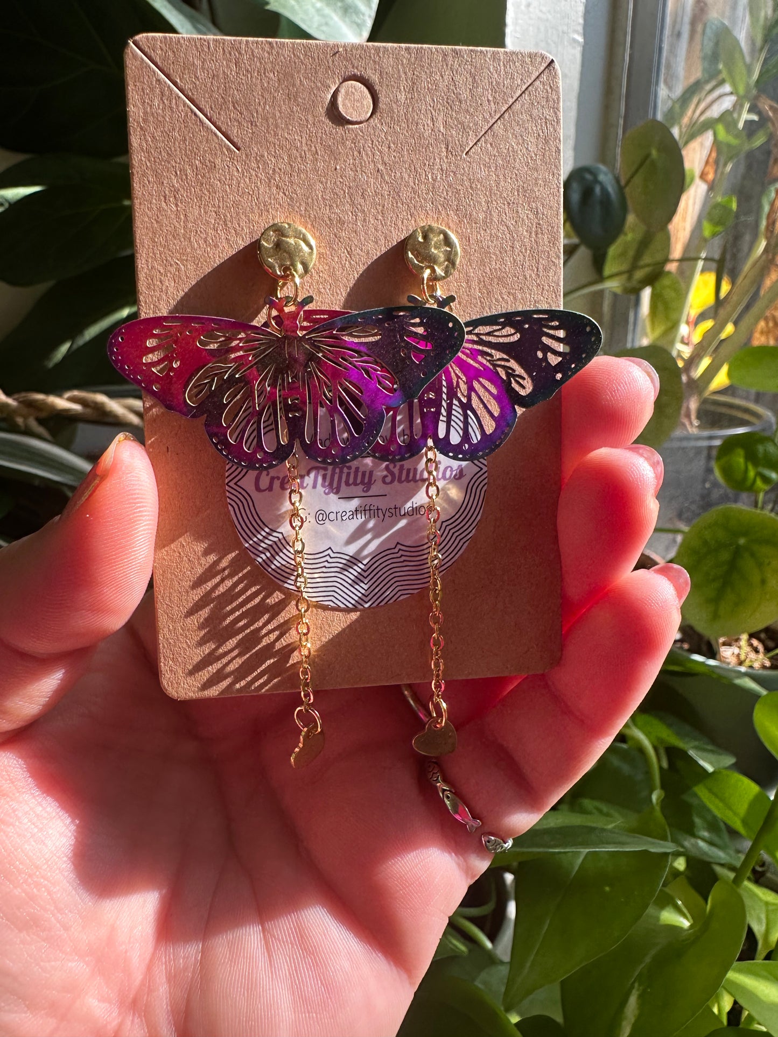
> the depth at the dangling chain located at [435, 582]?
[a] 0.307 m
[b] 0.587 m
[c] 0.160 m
[c]
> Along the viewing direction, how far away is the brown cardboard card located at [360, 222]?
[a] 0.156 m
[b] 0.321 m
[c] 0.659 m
[a]
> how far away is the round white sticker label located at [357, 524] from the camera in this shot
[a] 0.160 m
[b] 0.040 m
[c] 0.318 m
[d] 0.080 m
[a]
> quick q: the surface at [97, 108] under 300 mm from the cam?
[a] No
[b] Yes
[b]
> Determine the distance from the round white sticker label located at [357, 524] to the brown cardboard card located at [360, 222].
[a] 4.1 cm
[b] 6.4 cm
[a]
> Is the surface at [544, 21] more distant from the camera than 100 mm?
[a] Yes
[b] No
[a]
